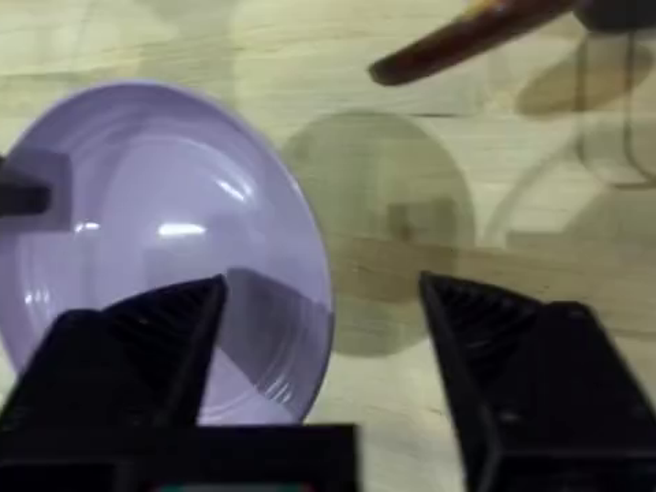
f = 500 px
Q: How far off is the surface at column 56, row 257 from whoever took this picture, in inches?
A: 9.7 inches
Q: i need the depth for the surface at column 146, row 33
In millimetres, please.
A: 456 millimetres
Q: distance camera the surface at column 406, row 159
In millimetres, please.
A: 362 millimetres
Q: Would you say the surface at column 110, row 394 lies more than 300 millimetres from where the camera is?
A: no
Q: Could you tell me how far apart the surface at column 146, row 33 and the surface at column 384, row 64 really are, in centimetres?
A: 39.7 centimetres
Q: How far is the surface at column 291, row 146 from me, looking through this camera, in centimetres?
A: 40.0 centimetres
